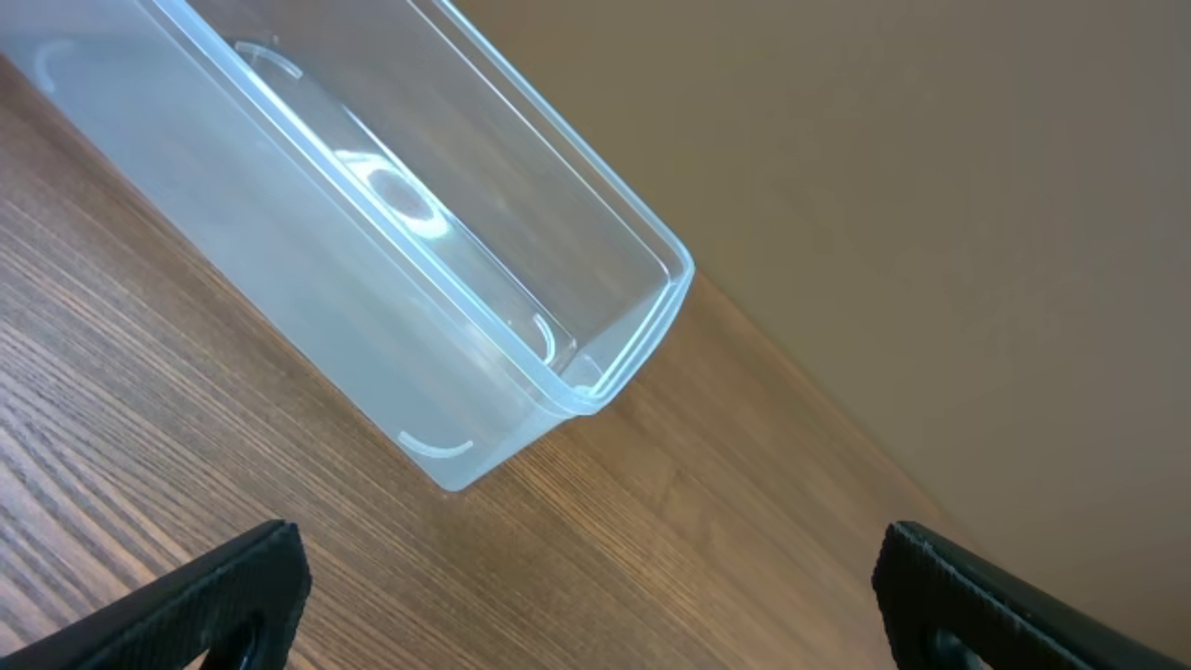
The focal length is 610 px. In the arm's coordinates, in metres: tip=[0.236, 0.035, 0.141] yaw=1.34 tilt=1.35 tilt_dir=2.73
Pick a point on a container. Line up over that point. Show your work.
Container: pixel (428, 203)
Where the gripper would land: below the picture
Error right in the picture ≈ -0.013 m
Error up in the picture ≈ 0.298 m
Picture right, in the arm's axes = (cos(yaw), sin(yaw)) = (cos(1.34), sin(1.34)) = (0.229, 0.973)
Picture up, in the arm's axes = (-sin(yaw), cos(yaw)) = (-0.973, 0.229)
Move = error right × picture right + error up × picture up = -0.013 × (0.229, 0.973) + 0.298 × (-0.973, 0.229) = (-0.293, 0.056) m
Goal = tip + move = (0.236, 0.035) + (-0.293, 0.056) = (-0.057, 0.091) m
Distance to move = √((-0.293)² + 0.056²) = 0.298 m
Lined up to begin with (within 0.02 m)? 0.298 ≥ 0.02, so no
